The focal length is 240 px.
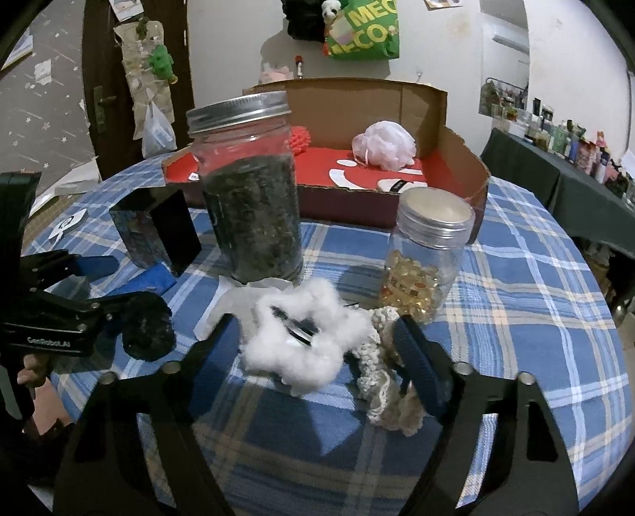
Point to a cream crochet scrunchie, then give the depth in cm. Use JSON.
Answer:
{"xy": [380, 364], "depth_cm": 10.6}

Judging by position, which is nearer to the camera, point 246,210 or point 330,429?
point 330,429

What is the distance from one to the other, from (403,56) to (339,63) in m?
0.337

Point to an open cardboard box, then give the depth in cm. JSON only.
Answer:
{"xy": [448, 155], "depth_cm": 28.9}

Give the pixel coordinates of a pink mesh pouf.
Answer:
[385,144]

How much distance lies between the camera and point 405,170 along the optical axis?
0.353 meters

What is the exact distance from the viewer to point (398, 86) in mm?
330

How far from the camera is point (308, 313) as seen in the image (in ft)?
0.409

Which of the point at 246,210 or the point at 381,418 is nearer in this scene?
the point at 381,418

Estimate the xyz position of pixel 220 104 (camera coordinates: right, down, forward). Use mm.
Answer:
(-42, -66, 89)

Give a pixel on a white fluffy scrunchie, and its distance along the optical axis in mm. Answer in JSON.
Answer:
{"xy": [301, 341], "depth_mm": 119}

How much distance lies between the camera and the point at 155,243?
167mm

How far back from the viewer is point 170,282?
172 mm

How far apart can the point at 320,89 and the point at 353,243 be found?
0.329 metres

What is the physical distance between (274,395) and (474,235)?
210 mm

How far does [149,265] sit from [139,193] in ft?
0.221

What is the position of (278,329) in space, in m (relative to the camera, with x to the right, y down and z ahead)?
(-0.019, 0.038, 0.118)

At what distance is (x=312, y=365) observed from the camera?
0.097 meters

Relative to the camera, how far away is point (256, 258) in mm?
144

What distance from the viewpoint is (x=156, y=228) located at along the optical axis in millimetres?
155

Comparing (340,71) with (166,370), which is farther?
(340,71)
